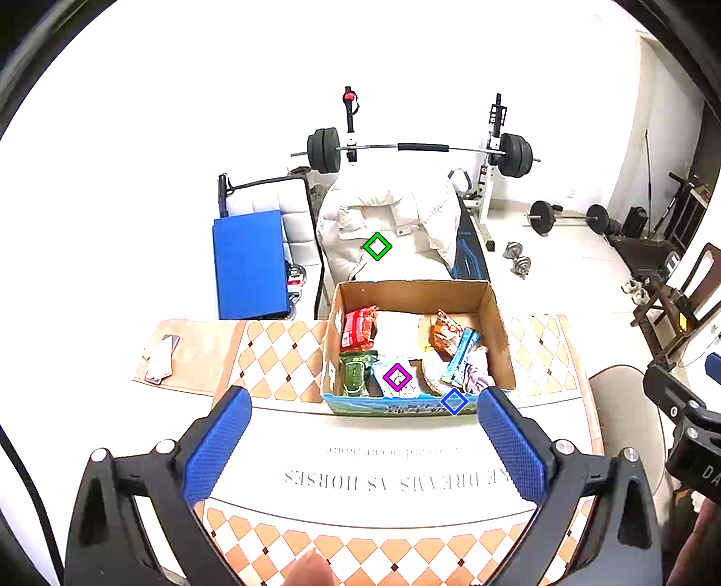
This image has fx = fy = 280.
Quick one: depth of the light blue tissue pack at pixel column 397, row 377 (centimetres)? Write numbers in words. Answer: Fifty centimetres.
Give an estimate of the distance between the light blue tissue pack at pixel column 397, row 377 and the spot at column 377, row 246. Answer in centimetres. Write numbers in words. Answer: Seventy-seven centimetres.
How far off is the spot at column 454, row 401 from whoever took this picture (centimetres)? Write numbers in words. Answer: Forty-three centimetres.
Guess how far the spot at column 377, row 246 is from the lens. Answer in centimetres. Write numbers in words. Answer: One hundred seventeen centimetres.
